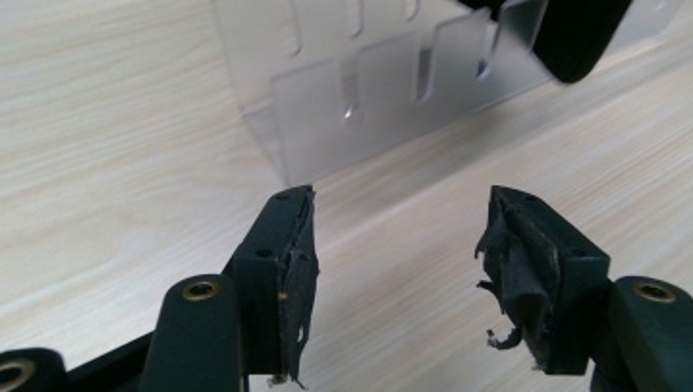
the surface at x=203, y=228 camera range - 19.9 cm
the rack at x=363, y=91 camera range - 18.2 cm
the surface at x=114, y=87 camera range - 26.2 cm
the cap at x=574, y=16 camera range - 18.2 cm
